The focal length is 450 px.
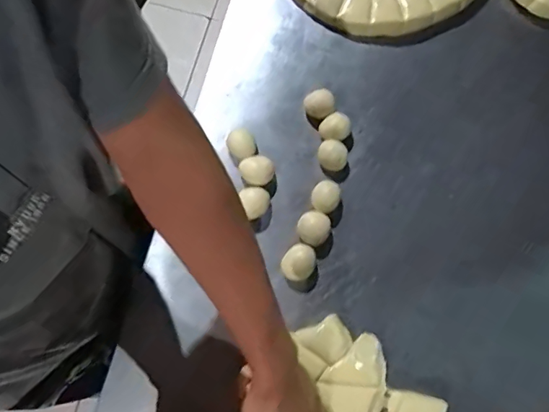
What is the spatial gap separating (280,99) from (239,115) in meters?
0.060

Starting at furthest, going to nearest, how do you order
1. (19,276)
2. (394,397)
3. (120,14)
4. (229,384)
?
(229,384)
(394,397)
(19,276)
(120,14)

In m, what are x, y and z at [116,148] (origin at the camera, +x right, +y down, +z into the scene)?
(-0.103, -0.038, 0.298)

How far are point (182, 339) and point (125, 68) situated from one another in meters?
0.352

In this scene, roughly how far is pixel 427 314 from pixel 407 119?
0.821 ft

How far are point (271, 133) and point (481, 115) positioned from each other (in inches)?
10.73

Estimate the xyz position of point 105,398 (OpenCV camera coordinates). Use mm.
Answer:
(-189, 216, 515)

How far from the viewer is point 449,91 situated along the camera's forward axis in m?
0.595

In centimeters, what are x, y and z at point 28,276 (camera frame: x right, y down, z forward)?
(-19.2, 5.5, 35.9)

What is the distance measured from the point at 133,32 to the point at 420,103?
43.1 centimetres

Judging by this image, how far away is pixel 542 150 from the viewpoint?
55.0 cm

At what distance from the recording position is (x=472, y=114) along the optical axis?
0.582 meters

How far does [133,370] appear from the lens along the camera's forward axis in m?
0.522

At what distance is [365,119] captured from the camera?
0.601 metres

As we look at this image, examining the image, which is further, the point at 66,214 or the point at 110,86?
the point at 66,214

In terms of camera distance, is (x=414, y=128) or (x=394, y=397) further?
(x=414, y=128)

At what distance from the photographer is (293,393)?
0.447 m

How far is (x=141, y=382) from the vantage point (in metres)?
0.518

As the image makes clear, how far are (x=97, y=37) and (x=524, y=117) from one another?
0.518 m

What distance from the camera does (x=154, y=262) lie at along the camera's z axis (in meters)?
0.542

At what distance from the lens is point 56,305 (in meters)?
0.447

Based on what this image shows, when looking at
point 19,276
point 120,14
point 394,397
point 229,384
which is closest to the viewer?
point 120,14
